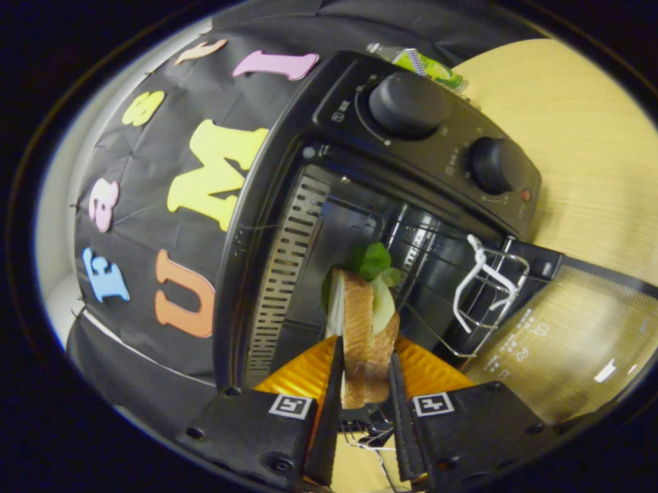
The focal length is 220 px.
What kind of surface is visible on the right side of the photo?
A light wooden tabletop
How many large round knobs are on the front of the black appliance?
There are two large round knobs.
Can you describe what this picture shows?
A gripper with orange-lined fingers holds a piece of bread with green leaves at the open door of a black toaster oven, with colorful letters on a black cloth nearby.
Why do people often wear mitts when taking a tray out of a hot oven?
Mitts protect their hands from being burned by the hot tray.
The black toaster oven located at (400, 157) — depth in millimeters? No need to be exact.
Its depth is about 79 millimetres.
